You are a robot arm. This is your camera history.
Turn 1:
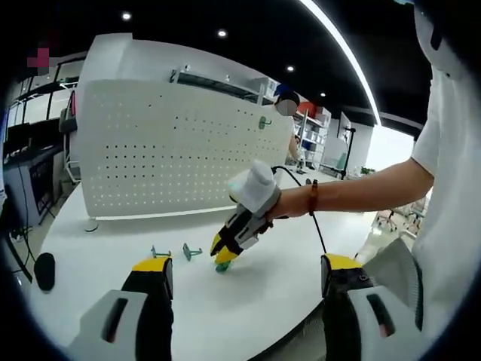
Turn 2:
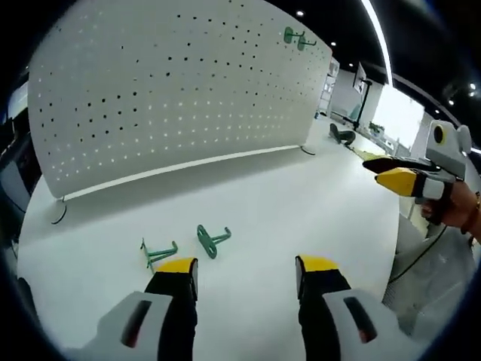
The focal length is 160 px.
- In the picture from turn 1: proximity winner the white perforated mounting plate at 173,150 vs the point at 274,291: The point at 274,291.
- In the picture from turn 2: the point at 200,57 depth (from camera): 7.6 inches.
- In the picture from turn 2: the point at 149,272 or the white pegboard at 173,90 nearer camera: The point at 149,272.
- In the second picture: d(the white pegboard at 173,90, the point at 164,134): 3.0 inches.
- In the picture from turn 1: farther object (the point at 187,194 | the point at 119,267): The point at 187,194.
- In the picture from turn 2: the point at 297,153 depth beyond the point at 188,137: 7.6 inches.
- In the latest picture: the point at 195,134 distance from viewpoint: 11.1 inches.
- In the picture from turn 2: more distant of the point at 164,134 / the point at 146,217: The point at 164,134.
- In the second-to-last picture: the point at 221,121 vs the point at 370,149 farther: The point at 370,149.
